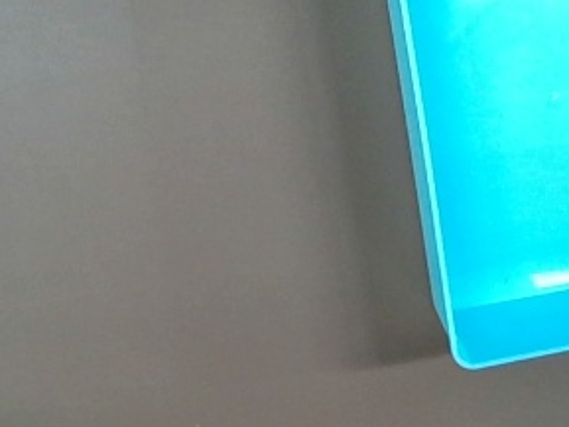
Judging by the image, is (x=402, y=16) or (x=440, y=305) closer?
(x=402, y=16)

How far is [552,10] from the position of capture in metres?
0.58

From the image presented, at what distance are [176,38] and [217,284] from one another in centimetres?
19.1

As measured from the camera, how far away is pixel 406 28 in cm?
49.4

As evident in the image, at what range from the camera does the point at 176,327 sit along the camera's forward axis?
606 mm

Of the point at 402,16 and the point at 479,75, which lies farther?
the point at 479,75

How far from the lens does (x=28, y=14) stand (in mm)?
569

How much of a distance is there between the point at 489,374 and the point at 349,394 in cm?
11.6

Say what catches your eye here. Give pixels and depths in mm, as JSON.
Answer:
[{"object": "bin", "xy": [426, 170], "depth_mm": 519}]

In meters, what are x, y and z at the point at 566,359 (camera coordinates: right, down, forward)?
(0.230, 0.119, 0.617)

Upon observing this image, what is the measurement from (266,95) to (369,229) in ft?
0.43

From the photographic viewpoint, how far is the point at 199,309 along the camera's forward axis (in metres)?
0.60

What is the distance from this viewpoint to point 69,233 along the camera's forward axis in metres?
0.59

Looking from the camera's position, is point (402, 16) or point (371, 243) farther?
point (371, 243)

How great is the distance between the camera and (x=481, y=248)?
1.976 ft

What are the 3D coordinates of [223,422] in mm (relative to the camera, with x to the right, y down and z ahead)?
(-50, 172, 619)

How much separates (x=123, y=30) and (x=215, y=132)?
0.333 ft

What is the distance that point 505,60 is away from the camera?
22.86 inches
